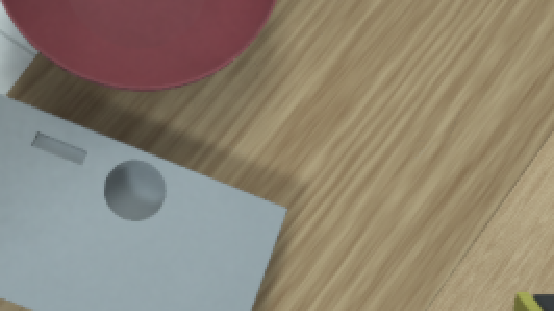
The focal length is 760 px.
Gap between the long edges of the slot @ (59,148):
0.9cm
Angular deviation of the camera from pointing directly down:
18 deg
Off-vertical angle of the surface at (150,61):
57 deg
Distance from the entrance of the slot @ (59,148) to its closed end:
0.5cm
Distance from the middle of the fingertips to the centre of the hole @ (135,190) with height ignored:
7.4cm
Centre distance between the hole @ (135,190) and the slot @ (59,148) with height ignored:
4.7cm
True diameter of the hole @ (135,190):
3.5cm
